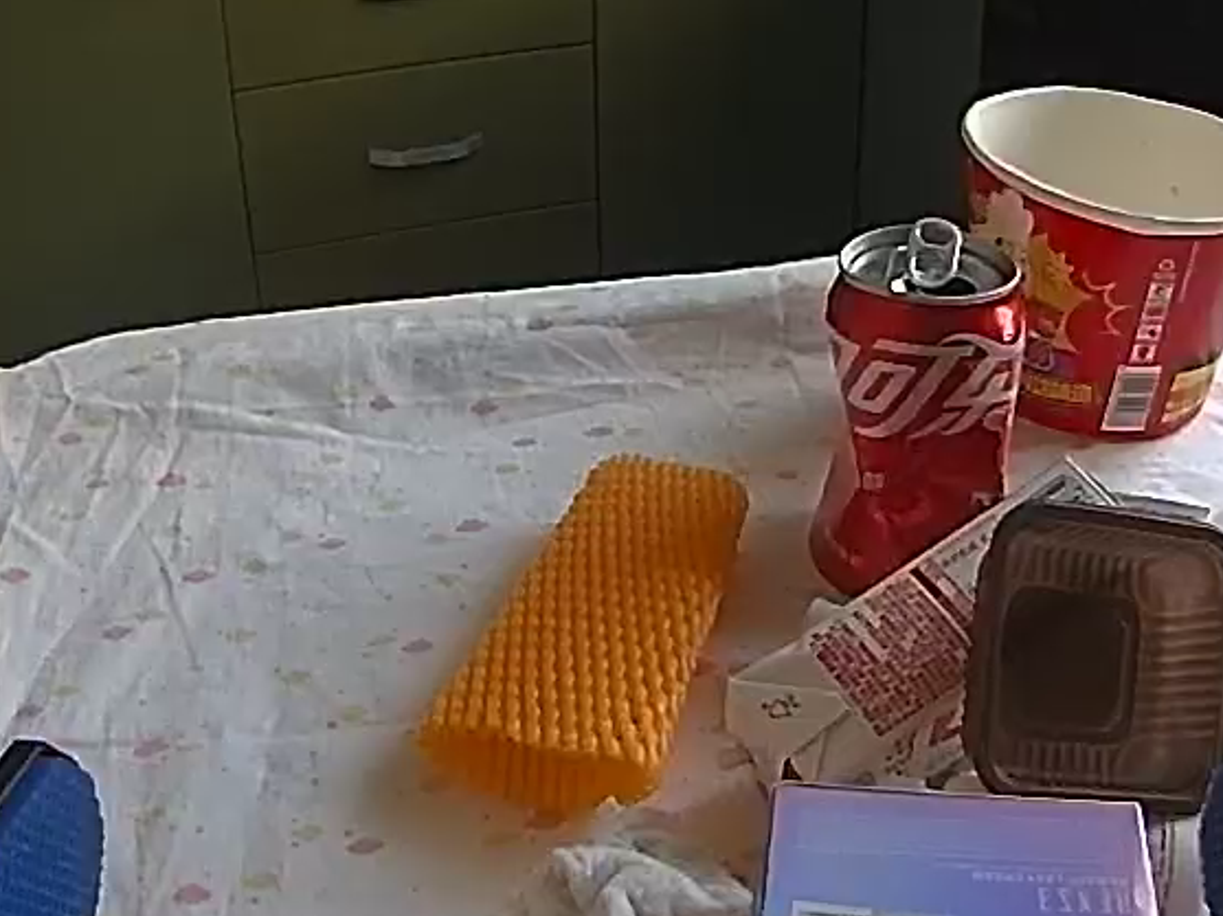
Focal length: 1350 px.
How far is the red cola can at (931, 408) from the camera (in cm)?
41.0
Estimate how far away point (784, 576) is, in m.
0.448
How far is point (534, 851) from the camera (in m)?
0.343
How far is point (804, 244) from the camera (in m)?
1.944
